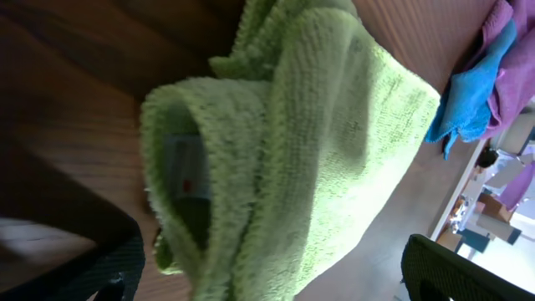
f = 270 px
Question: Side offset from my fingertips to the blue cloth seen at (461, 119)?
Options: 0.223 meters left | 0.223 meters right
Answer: 0.223 meters right

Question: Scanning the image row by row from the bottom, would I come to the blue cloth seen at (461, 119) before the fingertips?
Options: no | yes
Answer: no

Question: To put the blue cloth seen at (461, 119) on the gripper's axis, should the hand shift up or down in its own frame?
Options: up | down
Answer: down

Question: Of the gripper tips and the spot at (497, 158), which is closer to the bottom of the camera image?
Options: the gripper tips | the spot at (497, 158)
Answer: the gripper tips

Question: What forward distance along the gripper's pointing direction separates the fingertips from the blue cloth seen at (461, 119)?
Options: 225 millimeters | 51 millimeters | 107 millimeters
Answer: 225 millimeters

